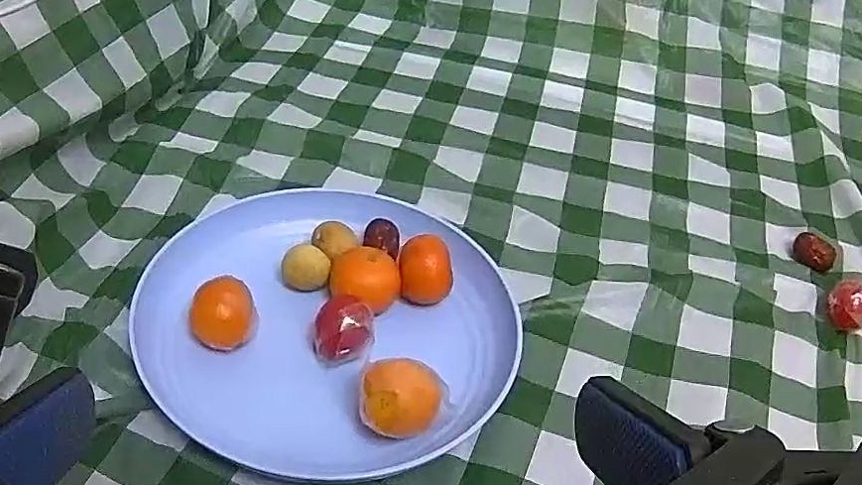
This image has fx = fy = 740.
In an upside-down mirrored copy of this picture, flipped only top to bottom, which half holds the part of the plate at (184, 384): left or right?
left

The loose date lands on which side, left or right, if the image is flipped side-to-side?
left

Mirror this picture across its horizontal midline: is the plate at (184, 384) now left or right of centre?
left

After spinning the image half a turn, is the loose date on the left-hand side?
yes

